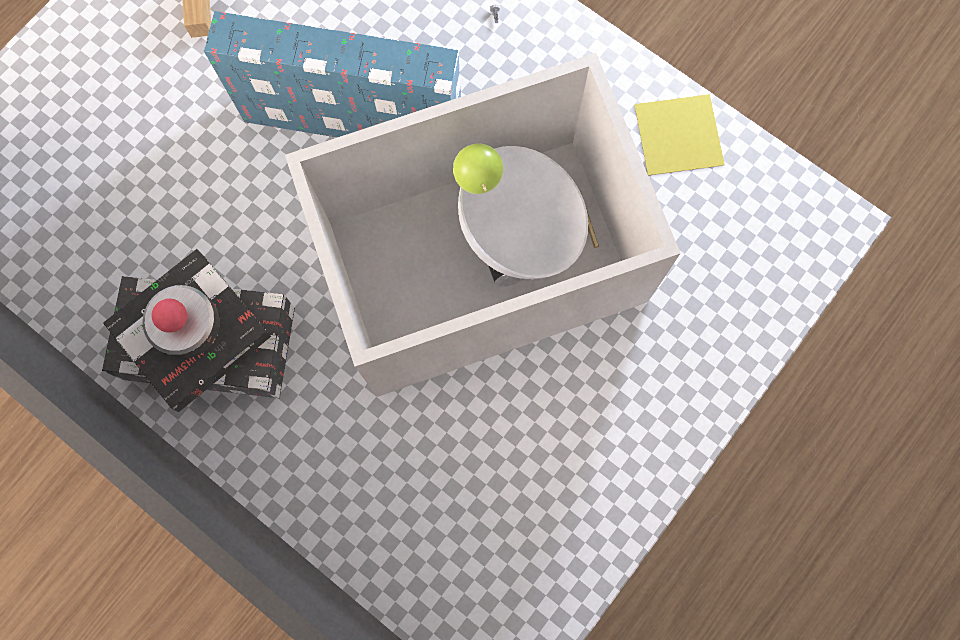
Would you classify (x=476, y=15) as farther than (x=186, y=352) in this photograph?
Yes

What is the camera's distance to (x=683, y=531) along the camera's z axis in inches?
71.31

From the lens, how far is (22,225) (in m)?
1.301

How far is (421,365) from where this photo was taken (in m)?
1.148

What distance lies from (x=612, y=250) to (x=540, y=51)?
1.020 feet

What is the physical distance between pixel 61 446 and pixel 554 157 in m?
1.166

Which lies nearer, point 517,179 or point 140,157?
point 517,179

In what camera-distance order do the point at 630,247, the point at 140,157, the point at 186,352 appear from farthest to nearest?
the point at 140,157 > the point at 630,247 > the point at 186,352

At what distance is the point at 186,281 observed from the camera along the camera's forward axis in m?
1.176

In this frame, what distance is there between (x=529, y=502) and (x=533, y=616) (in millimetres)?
139

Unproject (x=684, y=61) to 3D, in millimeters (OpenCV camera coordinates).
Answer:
(437, -552, 2034)

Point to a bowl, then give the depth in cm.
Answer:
[526, 217], 124.7 cm

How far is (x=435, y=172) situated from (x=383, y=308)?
192 millimetres

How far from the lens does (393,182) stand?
4.048 ft

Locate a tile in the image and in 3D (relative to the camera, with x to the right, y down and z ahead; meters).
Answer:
[679,134], at (0.277, -0.257, 1.322)

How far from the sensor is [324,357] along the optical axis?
1.256 m

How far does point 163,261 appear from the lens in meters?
1.287

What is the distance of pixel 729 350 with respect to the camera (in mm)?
1254

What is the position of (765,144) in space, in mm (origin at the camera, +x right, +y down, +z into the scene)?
(396, -243, 1320)
